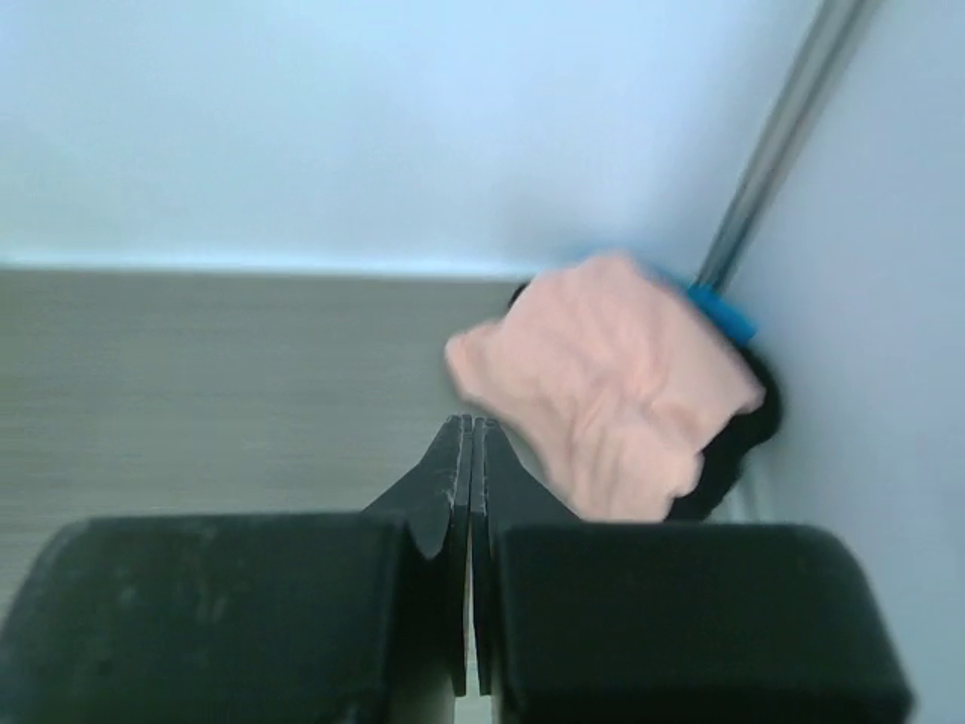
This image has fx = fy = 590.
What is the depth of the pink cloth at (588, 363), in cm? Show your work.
True size ~ 23.1 cm
Edges: (521, 296), (698, 473)
Size in the image = sqrt((698 - 521)**2 + (473 - 296)**2) = 250 px
Distance = focal length * true size / size in the image = 590 * 23.1 / 250 = 54.5 cm
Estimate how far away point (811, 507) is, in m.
0.501
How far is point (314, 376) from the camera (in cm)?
61.8
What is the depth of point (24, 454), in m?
0.563
